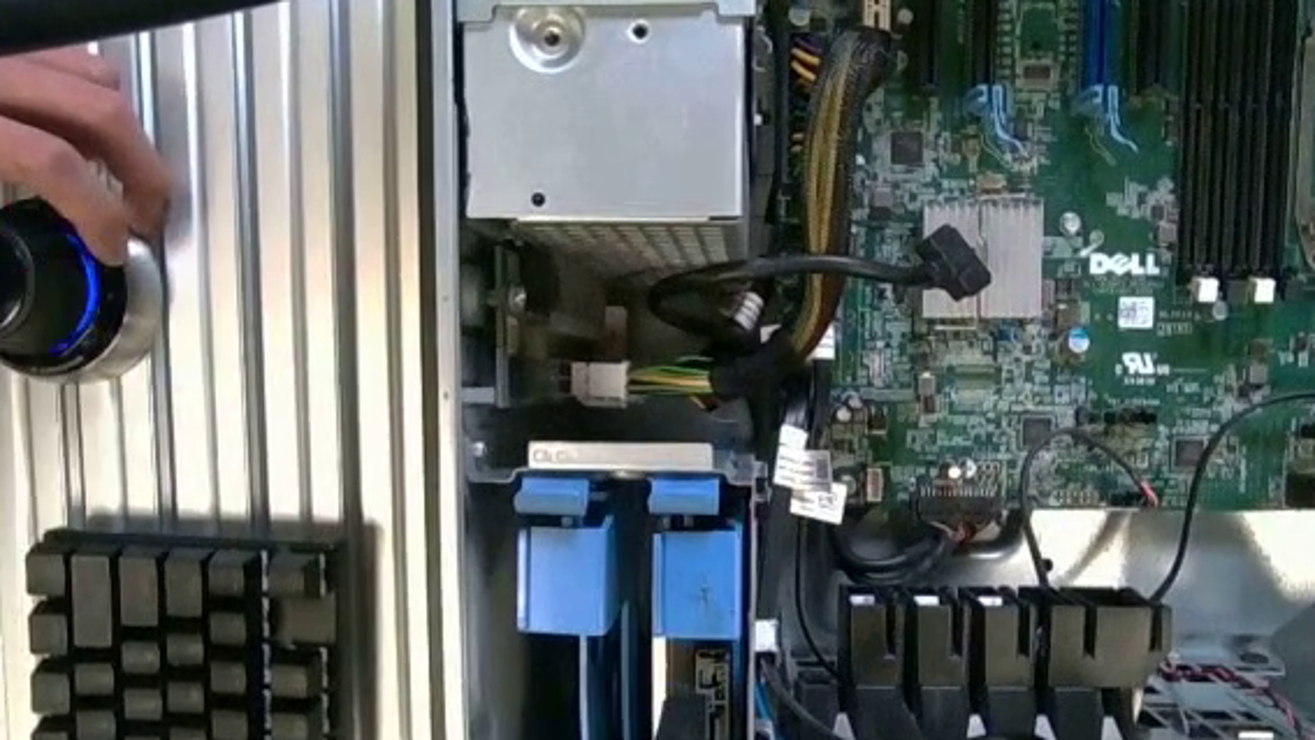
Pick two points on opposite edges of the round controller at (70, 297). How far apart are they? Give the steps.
Actual size: about 5.9 cm
Opposite edges: (70, 226), (70, 379)
Size in pixels = 379 - 226 = 153 px
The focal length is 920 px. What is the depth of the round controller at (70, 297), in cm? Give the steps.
Depth = focal length * actual size / size in pixels = 920 * 5.9 / 153 = 35.5 cm
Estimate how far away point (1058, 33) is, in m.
0.337
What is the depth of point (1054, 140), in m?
0.341
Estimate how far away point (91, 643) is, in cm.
35.6
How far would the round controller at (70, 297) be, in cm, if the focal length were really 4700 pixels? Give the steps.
Depth = focal length * actual size / size in pixels = 4700 * 5.9 / 153 = 181.2 cm
